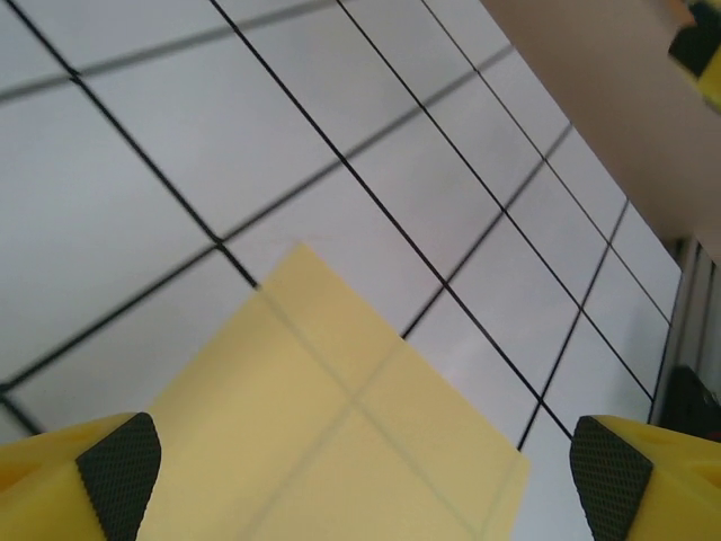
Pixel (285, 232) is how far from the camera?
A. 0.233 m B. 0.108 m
A
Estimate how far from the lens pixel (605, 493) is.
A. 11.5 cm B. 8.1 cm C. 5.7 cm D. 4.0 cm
B
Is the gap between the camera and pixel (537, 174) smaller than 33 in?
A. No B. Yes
B
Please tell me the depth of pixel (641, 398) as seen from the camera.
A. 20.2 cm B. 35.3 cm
B
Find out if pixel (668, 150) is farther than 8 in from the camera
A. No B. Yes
B
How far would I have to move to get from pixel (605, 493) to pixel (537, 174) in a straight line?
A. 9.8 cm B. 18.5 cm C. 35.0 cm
C
